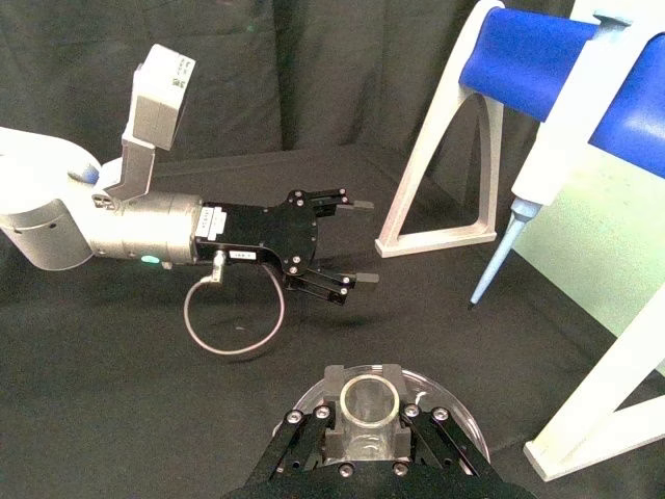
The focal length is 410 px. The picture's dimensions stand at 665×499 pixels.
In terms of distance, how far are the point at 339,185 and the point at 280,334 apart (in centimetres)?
32.6

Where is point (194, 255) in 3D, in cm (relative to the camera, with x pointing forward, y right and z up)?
(32.9, -11.0, -0.4)

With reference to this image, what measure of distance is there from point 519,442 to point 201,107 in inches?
25.00

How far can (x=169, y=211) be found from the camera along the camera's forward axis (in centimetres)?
31.6

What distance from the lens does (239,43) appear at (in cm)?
62.5

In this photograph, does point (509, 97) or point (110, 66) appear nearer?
point (509, 97)

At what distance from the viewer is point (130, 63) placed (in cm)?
61.0

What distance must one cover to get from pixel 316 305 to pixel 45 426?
0.250 metres

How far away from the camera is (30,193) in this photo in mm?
284

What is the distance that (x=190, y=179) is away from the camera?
66.3 cm

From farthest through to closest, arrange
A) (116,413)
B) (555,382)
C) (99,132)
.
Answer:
(99,132), (555,382), (116,413)

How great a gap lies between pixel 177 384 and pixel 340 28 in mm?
592

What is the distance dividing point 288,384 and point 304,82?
1.771 feet

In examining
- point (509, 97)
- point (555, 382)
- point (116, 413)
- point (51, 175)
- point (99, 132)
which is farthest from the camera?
point (99, 132)

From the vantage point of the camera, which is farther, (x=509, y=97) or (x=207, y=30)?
(x=207, y=30)

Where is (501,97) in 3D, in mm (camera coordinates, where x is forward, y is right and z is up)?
(355, 148, 134)

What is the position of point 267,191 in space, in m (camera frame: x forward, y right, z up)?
(0.635, -0.099, 0.091)

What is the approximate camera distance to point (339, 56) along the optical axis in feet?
2.274

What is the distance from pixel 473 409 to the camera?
1.134 ft

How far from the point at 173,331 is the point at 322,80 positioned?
1.675 feet

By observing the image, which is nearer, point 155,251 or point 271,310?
point 155,251

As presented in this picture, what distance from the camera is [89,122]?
647mm

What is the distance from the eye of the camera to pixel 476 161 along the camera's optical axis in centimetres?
81.9
